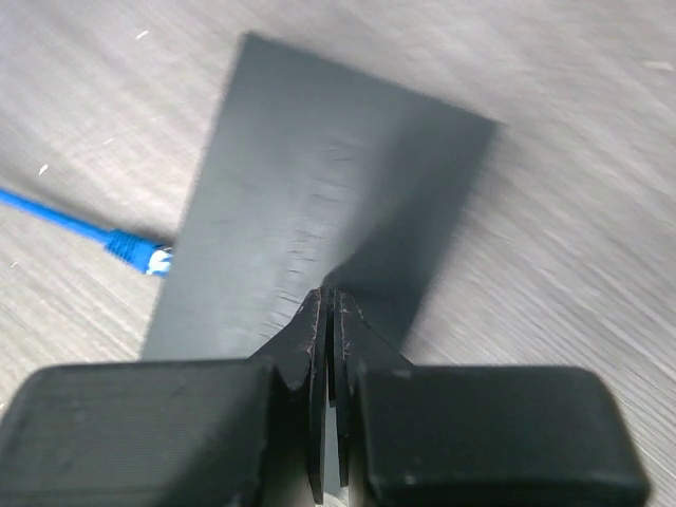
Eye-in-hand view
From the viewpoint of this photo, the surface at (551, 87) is sixteen centimetres away.
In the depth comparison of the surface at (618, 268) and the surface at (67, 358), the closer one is the surface at (618, 268).
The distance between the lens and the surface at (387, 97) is fourteen centimetres.
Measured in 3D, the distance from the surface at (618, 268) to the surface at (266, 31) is eighteen centimetres.
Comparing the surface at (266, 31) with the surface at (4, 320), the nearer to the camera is the surface at (266, 31).
